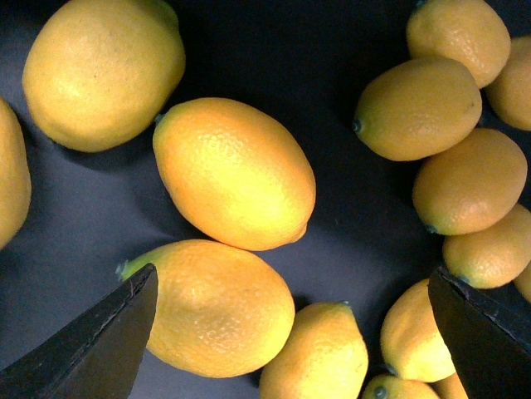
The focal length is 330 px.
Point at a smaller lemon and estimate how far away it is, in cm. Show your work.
Position in the image: (419, 109)
Opposite edges: (359, 139), (474, 81)
Size in the image = √((474 − 359)² + (139 − 81)²) = 129 px
Actual size ≈ 7.5 cm
Depth = focal length × actual size / size in the image = 330 × 7.5 / 129 = 19.2 cm
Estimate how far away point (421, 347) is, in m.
0.21
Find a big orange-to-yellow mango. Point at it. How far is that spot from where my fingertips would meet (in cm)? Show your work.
Where the fingertips would meet: at (291, 277), depth ≈ 10.0 cm
Big orange-to-yellow mango: at (233, 174), depth ≈ 13.7 cm
Forward = object depth − fingertip depth = 13.7 − 10.0 = 3.7 cm
Right of the fingertips ≈ -2.1 cm
Down from the fingertips ≈ -3.4 cm
Total distance = √(forward² + right² + down²) = √(3.7² + (-2.1)² + (-3.4)²) = 5.4 cm
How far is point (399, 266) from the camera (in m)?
0.25
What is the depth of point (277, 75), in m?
0.20
